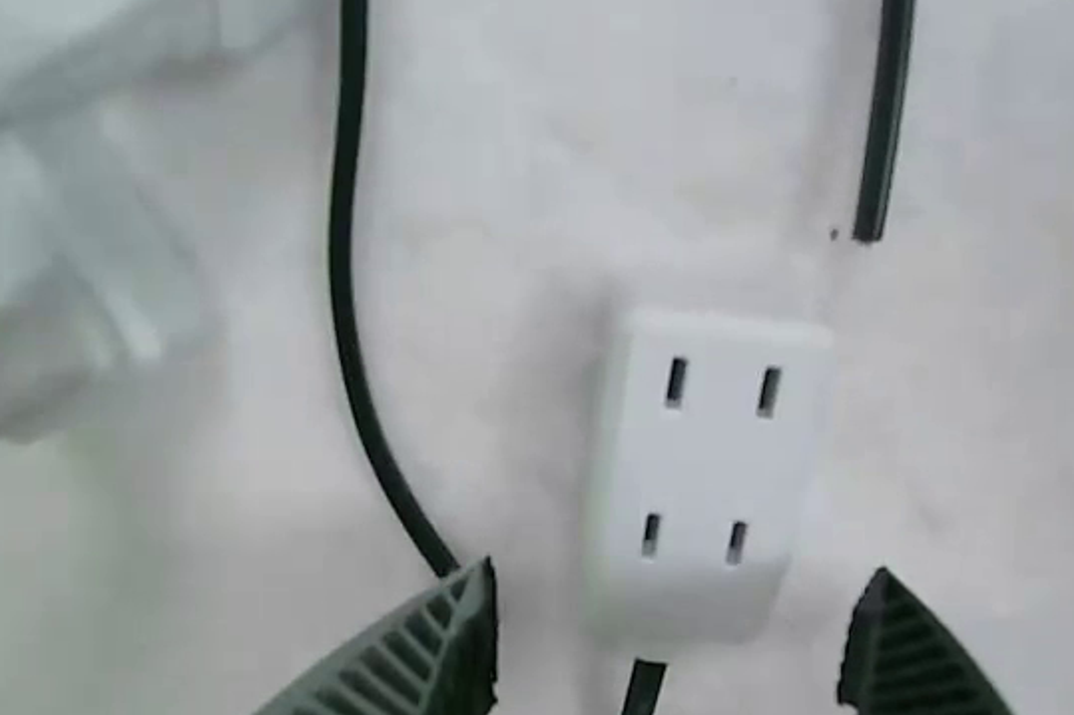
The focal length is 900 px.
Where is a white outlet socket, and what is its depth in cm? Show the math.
Pixel: (706, 480)
Endpoints: (588, 475), (804, 500)
Apparent span = √((804 − 588)² + (500 − 475)²) = 217 px
Physical span ≈ 3.5 cm
Distance = focal length × physical span ÷ apparent span = 900 × 3.5 ÷ 217 = 14.5 cm
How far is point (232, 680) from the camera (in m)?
0.172
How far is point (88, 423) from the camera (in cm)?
15.3
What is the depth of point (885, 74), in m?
0.124
